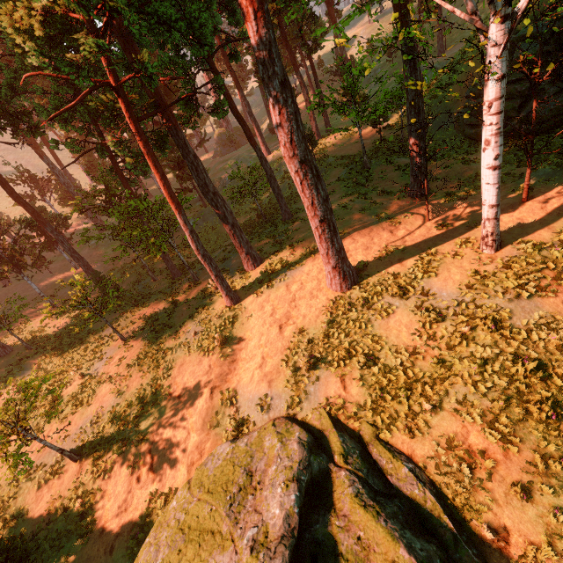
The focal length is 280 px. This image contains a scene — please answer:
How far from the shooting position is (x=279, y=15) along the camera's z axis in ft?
92.0

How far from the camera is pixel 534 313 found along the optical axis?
959cm

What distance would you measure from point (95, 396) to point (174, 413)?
6.31m

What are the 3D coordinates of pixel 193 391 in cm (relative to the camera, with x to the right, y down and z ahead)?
(-410, 518, 1320)

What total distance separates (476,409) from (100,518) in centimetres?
1402

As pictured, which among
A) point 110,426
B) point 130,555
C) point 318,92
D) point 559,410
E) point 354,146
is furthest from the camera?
point 354,146

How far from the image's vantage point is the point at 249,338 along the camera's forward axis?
14.6 meters

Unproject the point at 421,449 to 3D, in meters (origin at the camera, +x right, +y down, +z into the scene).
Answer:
(4.01, 4.79, 8.04)

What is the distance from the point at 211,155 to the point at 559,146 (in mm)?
55664

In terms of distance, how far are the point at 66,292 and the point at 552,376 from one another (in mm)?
37547

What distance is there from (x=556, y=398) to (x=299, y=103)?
194 feet

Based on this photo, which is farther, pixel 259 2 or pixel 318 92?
pixel 318 92

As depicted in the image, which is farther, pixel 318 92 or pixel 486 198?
pixel 318 92

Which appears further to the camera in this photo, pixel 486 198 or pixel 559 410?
pixel 486 198

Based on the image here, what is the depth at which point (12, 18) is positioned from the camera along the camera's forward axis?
10922 millimetres

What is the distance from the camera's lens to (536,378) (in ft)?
27.2

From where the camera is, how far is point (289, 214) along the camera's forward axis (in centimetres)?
2217

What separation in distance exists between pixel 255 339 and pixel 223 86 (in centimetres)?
1440

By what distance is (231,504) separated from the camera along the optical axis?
748 cm

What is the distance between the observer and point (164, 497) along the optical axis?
1048 centimetres

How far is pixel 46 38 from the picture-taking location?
11.5 metres

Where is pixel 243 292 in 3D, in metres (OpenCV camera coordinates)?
(-2.40, 0.69, 17.66)

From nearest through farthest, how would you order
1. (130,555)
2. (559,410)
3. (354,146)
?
(559,410), (130,555), (354,146)
